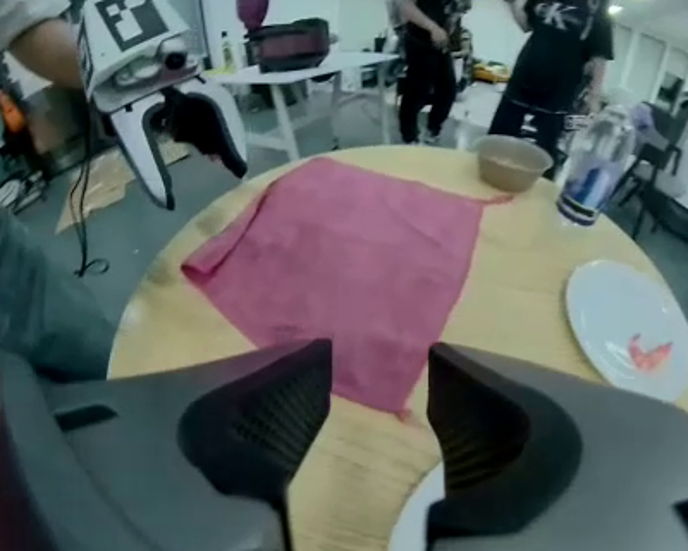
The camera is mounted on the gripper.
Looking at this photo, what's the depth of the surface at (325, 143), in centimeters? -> 171 cm
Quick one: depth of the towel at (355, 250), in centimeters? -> 26 cm
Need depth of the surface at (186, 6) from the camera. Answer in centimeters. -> 154 cm
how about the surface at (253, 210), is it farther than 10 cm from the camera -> yes
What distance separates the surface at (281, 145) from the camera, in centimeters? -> 97 cm
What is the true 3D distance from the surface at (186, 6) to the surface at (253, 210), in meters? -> 3.14 m
